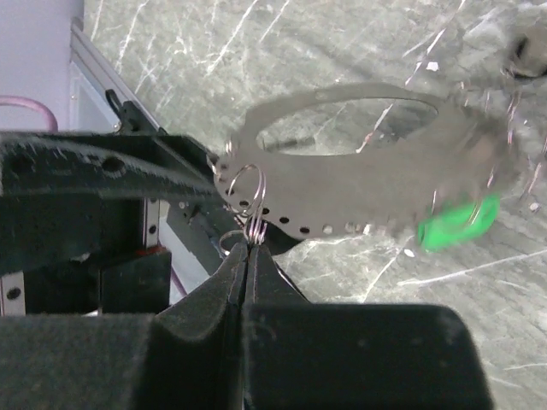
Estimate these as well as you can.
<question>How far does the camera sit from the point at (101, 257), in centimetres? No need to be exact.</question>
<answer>Its depth is about 20 cm.</answer>
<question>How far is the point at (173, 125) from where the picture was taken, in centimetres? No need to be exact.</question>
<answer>Depth: 49 cm.</answer>
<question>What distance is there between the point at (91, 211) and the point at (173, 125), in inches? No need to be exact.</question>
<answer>Straight line: 13 in.</answer>
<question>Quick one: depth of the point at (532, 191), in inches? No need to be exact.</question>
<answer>The camera is 9 in from the point at (532, 191).</answer>
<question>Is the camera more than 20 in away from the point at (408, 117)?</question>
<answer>no</answer>
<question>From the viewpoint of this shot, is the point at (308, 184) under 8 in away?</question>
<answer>yes</answer>
